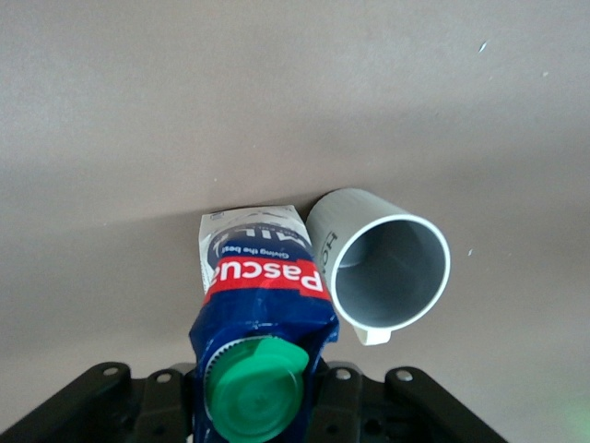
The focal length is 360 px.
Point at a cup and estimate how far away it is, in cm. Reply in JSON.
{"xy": [382, 257], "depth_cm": 31.5}
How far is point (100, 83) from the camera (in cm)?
25.1
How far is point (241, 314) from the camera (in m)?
0.119
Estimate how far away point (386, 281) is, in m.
0.297
